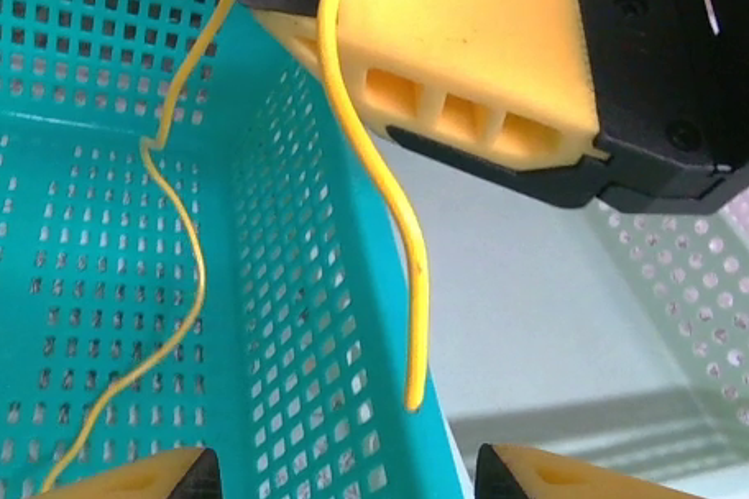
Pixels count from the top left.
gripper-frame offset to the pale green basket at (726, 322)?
Right: 0.225 m, down: 0.133 m, forward: 0.245 m.

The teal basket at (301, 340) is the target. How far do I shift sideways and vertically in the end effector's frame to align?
Left: 0.016 m, down: 0.070 m.

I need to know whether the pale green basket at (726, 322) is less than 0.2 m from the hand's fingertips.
No.

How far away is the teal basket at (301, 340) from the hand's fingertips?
0.154 m.

